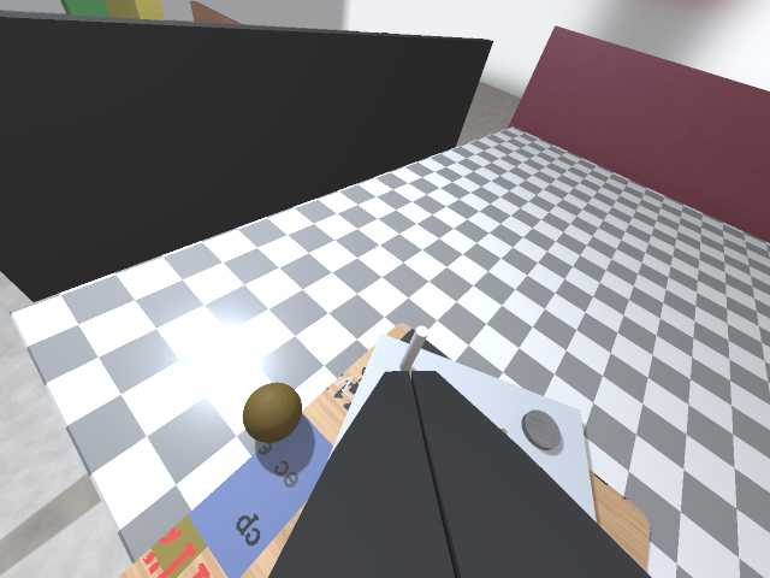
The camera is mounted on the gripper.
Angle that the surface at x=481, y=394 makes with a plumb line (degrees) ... 90
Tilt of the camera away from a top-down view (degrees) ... 43
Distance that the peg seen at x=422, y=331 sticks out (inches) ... 2
